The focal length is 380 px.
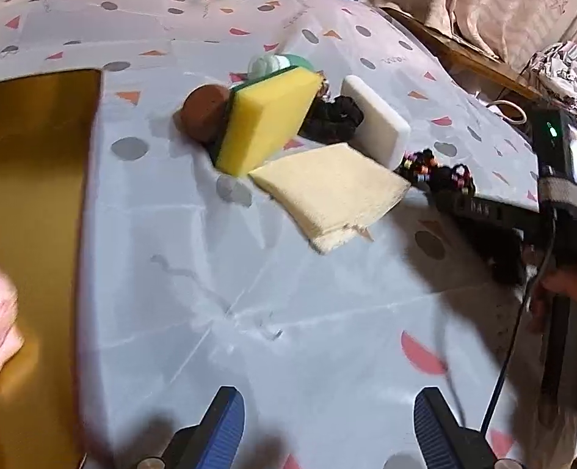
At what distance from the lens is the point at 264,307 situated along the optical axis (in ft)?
0.678

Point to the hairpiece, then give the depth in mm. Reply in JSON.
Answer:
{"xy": [438, 173], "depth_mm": 351}

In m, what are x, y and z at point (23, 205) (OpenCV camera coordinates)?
(-0.180, -0.028, 0.209)

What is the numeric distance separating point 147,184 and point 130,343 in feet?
0.403

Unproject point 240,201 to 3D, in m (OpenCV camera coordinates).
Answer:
(-0.033, -0.023, 0.262)

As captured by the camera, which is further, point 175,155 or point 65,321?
point 175,155

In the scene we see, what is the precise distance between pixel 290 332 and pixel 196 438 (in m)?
0.120

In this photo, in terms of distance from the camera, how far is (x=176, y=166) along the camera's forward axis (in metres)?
0.270

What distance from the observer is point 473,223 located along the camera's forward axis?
32.2 centimetres

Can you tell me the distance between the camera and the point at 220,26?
55.7cm

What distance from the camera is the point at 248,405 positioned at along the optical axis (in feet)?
0.534

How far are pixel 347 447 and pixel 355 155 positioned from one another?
238mm

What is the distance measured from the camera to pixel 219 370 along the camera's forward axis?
17.1 centimetres

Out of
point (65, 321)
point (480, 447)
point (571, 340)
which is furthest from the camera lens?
point (571, 340)

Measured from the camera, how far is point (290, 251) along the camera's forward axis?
246 millimetres

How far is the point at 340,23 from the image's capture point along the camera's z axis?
57.9 cm

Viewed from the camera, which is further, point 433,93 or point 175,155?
point 433,93

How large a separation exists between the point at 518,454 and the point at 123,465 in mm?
239

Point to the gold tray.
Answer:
[1,161]
